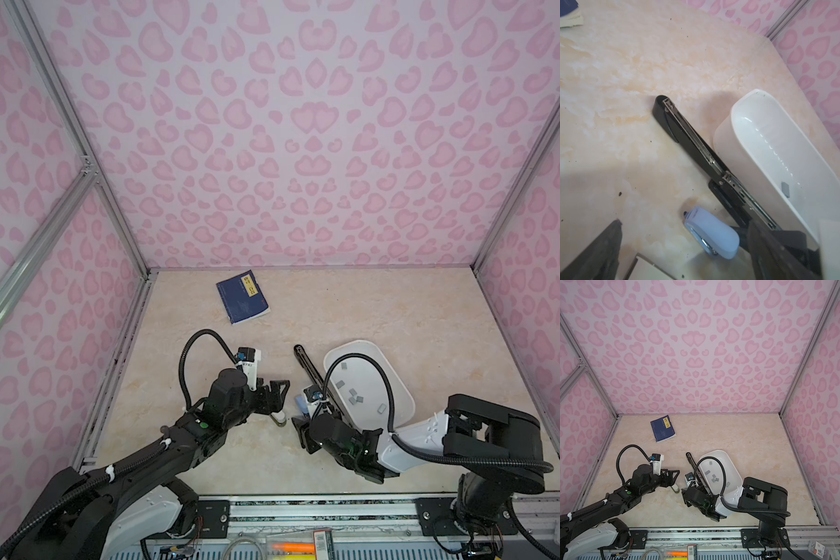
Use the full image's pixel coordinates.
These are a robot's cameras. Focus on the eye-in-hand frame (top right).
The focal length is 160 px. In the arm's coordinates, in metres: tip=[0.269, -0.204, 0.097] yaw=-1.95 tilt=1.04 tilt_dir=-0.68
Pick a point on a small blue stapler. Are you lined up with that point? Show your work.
Small blue stapler: pixel (712, 232)
Where the gripper would land if it went straight down: (642, 231)
Gap right in the picture: about 0.067 m
Gap up in the picture: about -0.001 m
Picture right, in the arm's axes = (cos(yaw), sin(yaw)) = (cos(-1.95), sin(-1.95)) = (-0.370, -0.929)
Picture up, in the arm's axes = (-sin(yaw), cos(yaw)) = (0.929, -0.370)
Move = gap right * picture right + gap up * picture up = 0.067 * (-0.370, -0.929) + (-0.001) * (0.929, -0.370) = (-0.026, -0.062) m
Target = tip + move = (0.269, -0.204) + (-0.026, -0.062) = (0.243, -0.266) m
Length of the move = sqrt((-0.026)^2 + (-0.062)^2) = 0.067 m
Lined up (within 0.02 m)? 0.067 >= 0.02, so no
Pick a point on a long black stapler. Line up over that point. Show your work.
Long black stapler: pixel (692, 140)
Where the gripper would land if it went straight down: (642, 231)
Gap right in the picture: about 0.051 m
Gap up in the picture: about 0.103 m
Picture right, in the arm's axes = (cos(yaw), sin(yaw)) = (cos(-1.95), sin(-1.95)) = (-0.370, -0.929)
Picture up, in the arm's axes = (-sin(yaw), cos(yaw)) = (0.929, -0.370)
Move = gap right * picture right + gap up * picture up = 0.051 * (-0.370, -0.929) + 0.103 * (0.929, -0.370) = (0.077, -0.085) m
Target = tip + move = (0.269, -0.204) + (0.077, -0.085) = (0.346, -0.289) m
Length of the move = sqrt(0.077^2 + (-0.085)^2) = 0.115 m
Lined up already (within 0.02 m)? 0.115 >= 0.02, so no
